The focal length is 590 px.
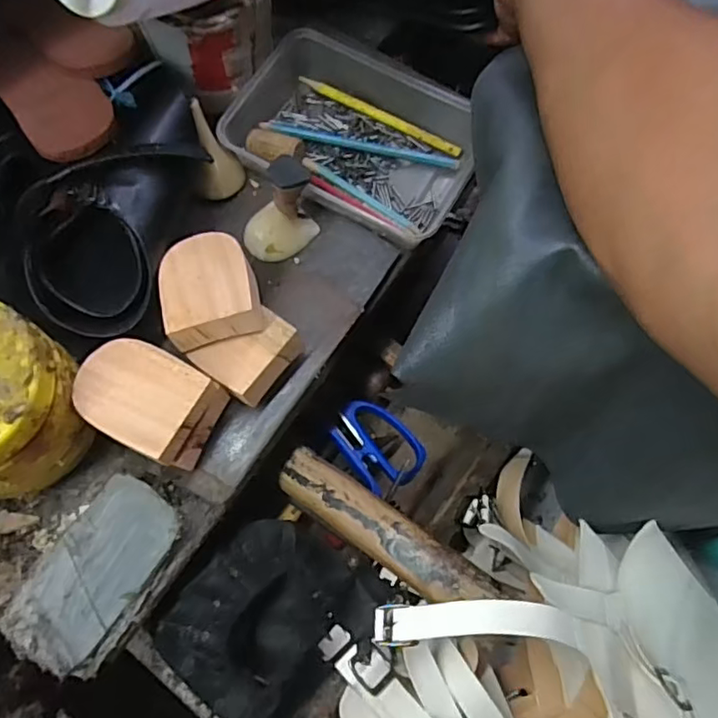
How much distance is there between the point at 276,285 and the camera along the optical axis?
41.6 cm

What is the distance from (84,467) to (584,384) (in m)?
0.313

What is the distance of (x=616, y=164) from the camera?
0.809 ft

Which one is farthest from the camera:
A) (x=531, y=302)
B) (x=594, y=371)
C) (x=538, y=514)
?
(x=538, y=514)

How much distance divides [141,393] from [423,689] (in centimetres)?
25.7

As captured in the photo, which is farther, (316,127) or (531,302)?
(316,127)

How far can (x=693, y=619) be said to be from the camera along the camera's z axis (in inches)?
16.64

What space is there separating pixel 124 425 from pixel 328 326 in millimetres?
144

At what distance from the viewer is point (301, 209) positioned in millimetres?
426

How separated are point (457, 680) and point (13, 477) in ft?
0.973

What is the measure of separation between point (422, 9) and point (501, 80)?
0.150 metres

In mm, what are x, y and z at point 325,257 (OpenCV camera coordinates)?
(-24, -72, 415)

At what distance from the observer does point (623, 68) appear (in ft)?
0.838

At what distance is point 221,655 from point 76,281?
0.819ft

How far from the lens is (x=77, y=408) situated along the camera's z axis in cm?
32.5

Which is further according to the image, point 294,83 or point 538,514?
point 538,514

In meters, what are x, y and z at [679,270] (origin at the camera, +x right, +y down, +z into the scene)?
(0.112, -0.031, 0.205)

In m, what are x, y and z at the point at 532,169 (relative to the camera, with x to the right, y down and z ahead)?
(0.093, -0.102, 0.315)

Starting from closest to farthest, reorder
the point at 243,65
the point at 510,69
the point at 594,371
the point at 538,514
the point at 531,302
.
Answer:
the point at 531,302 → the point at 594,371 → the point at 510,69 → the point at 243,65 → the point at 538,514

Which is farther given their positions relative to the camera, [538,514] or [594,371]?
[538,514]

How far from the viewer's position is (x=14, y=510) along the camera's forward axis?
359 mm

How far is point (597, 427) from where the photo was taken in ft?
1.273

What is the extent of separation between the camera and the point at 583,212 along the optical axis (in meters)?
0.267
